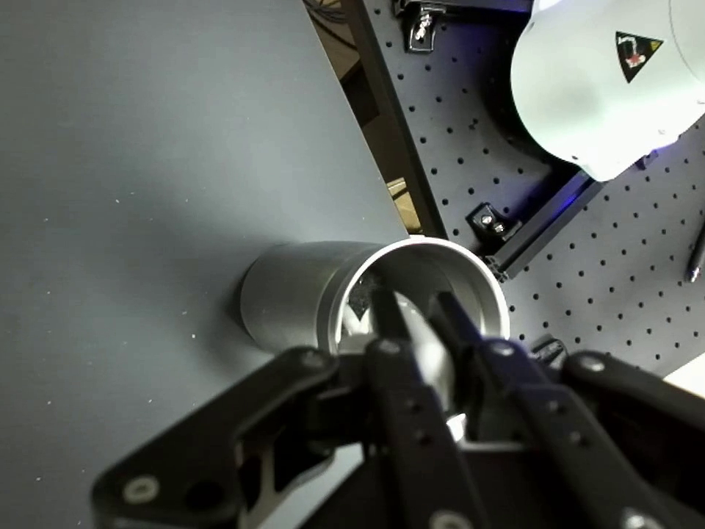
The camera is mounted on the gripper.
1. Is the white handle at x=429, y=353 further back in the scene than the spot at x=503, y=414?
yes
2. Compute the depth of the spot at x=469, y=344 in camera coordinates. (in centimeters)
roughly 13.6 cm
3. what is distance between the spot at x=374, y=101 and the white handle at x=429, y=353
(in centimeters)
roughly 44.1 cm
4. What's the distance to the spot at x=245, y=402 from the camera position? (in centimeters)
roughly 10.3 cm
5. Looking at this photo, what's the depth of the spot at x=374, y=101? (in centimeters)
roughly 54.4 cm
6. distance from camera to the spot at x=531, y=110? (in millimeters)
roughly 488 mm
